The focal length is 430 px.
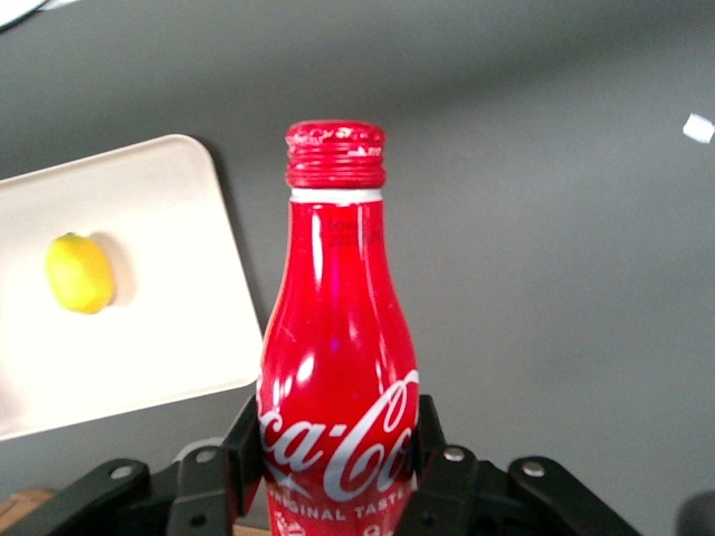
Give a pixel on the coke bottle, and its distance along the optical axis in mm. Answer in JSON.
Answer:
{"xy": [339, 357], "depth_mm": 111}

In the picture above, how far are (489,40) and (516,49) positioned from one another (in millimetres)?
27

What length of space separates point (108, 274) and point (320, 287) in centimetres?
40.9

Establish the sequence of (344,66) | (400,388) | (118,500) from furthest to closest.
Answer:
1. (344,66)
2. (400,388)
3. (118,500)

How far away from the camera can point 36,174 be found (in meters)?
0.443

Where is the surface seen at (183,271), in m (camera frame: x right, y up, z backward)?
(-0.187, -0.003, -0.449)

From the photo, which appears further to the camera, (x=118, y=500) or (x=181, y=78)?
(x=181, y=78)

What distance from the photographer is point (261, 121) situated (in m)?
0.431

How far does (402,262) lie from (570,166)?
0.192m

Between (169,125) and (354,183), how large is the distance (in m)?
0.398

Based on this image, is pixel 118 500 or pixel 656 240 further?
pixel 656 240

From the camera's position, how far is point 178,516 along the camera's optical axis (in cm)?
7.8

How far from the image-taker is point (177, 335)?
0.457 m

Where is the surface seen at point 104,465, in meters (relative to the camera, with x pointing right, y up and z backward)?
(-0.061, -0.047, -0.101)

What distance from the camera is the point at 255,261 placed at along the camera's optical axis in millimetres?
448

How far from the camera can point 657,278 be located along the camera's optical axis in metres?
0.437

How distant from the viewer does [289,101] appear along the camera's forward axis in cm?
42.7

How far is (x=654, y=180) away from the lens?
425 millimetres
